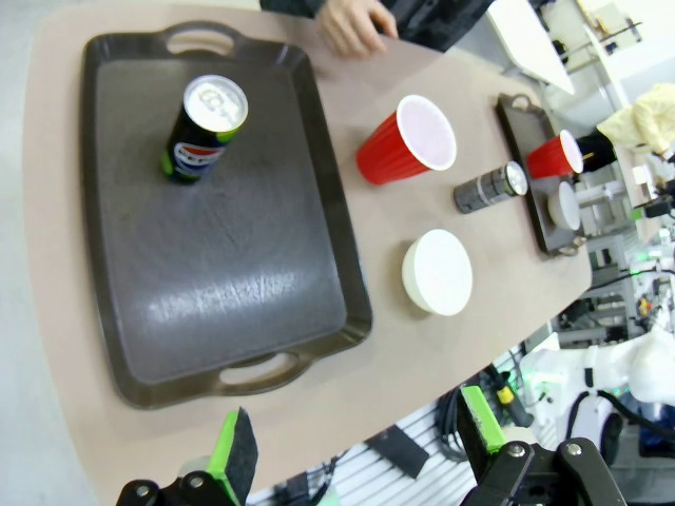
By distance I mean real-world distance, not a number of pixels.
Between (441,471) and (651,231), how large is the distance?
2.38 metres

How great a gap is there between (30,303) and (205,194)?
8.21 inches

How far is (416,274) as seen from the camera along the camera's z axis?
484 millimetres

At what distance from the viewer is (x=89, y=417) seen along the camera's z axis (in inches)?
10.97

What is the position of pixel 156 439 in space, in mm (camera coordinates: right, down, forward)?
(-164, 169, 311)

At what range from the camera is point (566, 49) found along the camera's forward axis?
343.4cm

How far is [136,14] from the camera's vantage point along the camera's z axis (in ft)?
1.16

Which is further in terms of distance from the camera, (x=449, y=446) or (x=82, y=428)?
(x=449, y=446)

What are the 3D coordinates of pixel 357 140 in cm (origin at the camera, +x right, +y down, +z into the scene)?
(4.0, -17.2, 52.7)

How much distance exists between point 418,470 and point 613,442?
2.03 m

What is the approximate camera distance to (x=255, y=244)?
0.41m

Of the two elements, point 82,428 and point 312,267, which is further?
point 312,267

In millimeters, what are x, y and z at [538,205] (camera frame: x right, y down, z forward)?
(460, -124, 751)

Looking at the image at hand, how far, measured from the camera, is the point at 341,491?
54.9 centimetres

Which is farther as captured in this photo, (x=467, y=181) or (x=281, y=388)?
(x=467, y=181)

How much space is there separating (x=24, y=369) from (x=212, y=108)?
280mm

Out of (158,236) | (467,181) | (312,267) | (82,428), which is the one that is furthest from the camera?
(467,181)

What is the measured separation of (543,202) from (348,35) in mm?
610

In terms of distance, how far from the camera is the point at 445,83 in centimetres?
68.2

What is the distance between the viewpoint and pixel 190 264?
0.36 m

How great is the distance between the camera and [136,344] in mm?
318

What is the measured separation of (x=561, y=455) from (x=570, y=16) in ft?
16.66

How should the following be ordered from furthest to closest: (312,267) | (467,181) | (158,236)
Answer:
(467,181), (312,267), (158,236)
